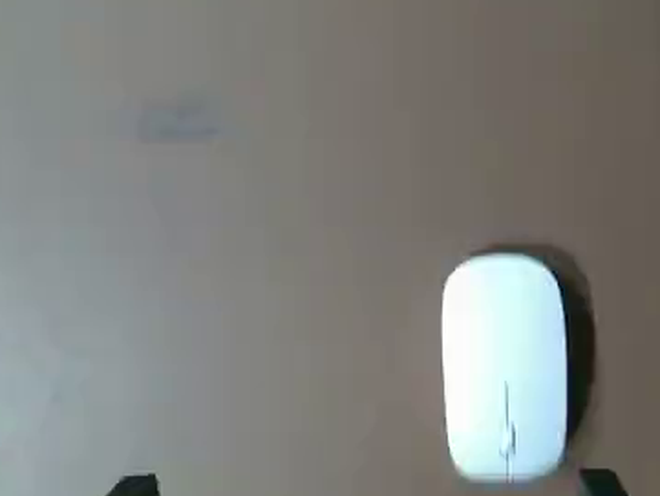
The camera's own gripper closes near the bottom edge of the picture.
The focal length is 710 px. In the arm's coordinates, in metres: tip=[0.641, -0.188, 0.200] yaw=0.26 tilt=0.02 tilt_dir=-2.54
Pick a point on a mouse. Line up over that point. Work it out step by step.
Mouse: at (507, 366)
Spot straight below the gripper: (405, 293)
Offset right in the picture: about 0.048 m
Offset up in the picture: about -0.031 m
Picture right, in the arm's axes = (cos(yaw), sin(yaw)) = (cos(0.26), sin(0.26)) = (0.966, 0.257)
Picture up, in the arm's axes = (-sin(yaw), cos(yaw)) = (-0.257, 0.966)
Move = offset right * picture right + offset up * picture up = 0.048 * (0.966, 0.257) + (-0.031) * (-0.257, 0.966) = (0.054, -0.018) m
New position = tip + move = (0.641, -0.188) + (0.054, -0.018) = (0.695, -0.206) m
Length of the move = sqrt(0.054^2 + (-0.018)^2) = 0.057 m
Lined up to begin with (within 0.02 m)? 0.057 >= 0.02, so no
